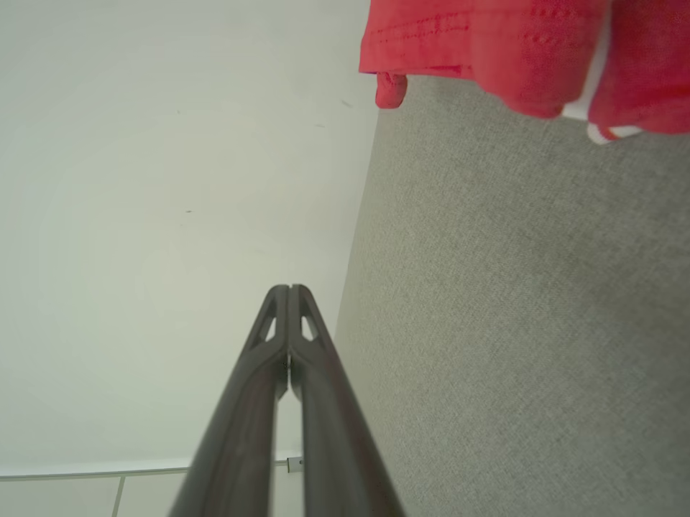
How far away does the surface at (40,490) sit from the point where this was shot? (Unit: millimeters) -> approx. 673 mm
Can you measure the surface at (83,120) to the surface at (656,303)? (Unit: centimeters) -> approx. 56.8 cm
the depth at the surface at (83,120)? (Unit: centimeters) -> approx. 41.9 cm
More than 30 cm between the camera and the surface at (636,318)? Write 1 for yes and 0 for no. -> 0
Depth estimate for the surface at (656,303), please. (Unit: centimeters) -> approx. 12.1 cm
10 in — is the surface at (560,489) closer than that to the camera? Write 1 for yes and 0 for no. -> 1
